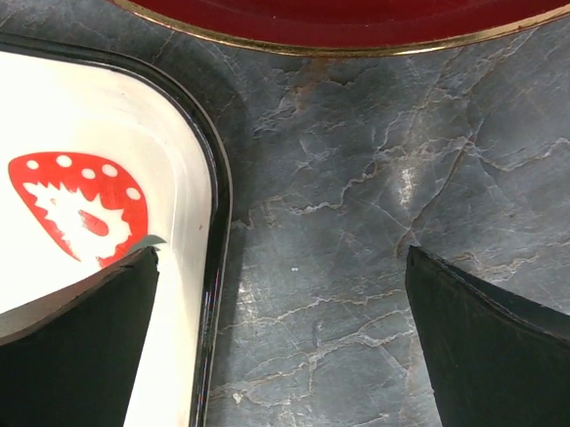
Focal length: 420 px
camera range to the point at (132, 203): 160 mm
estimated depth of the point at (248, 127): 149 mm
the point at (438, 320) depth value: 117 mm
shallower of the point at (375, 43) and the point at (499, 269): The point at (375, 43)
